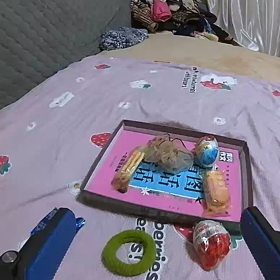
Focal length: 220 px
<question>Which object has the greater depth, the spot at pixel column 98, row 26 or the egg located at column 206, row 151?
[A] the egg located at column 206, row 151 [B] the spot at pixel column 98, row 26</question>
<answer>B</answer>
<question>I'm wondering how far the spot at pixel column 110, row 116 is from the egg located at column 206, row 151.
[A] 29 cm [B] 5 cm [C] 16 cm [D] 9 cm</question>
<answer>A</answer>
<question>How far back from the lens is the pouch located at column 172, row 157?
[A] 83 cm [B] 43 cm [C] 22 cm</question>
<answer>B</answer>
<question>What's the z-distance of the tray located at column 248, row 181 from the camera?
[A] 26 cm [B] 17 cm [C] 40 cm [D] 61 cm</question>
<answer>C</answer>
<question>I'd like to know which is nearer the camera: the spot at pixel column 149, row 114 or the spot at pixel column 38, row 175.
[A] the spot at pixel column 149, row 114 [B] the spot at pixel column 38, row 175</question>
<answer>B</answer>
